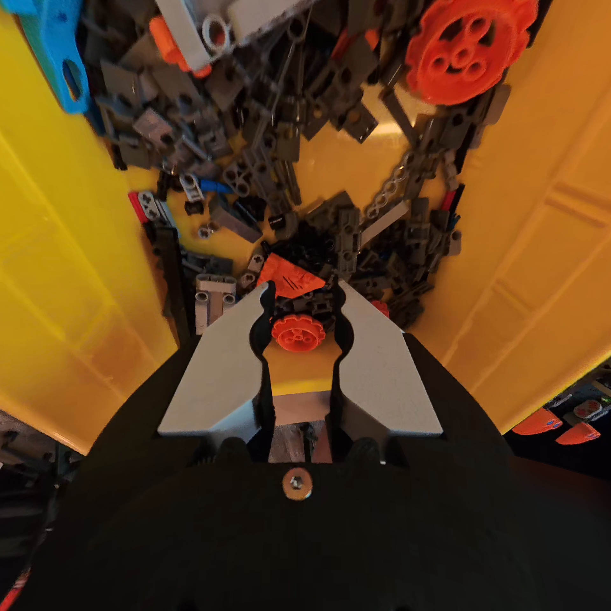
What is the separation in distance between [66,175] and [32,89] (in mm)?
26

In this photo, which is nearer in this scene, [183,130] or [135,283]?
[183,130]

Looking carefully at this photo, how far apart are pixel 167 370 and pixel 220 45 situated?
10.0 centimetres

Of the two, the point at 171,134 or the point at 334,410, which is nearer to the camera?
the point at 334,410

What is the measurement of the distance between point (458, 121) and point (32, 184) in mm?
176

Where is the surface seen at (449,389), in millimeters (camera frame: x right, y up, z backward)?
(41, -24, -73)

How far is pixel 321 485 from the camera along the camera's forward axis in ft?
0.16

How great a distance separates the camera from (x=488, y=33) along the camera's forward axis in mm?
94

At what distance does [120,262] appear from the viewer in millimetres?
126

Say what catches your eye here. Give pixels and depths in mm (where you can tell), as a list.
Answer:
- orange wedge panel [291, 277]: 164 mm
- grey chain [390, 188]
- small orange wheel [296, 332]: 188 mm
- large orange wheel [459, 52]: 98 mm
- yellow bin [66, 264]: 98 mm

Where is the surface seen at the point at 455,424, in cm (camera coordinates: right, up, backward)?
(3.8, -3.0, -6.4)

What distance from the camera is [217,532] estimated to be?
4.4cm

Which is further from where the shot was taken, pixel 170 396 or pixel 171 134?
pixel 171 134

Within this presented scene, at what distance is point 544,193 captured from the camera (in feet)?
0.35

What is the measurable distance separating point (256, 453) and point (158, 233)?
198 millimetres

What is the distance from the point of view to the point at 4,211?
7.8cm

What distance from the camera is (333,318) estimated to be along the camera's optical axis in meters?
0.19

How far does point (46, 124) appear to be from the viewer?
9.0 centimetres
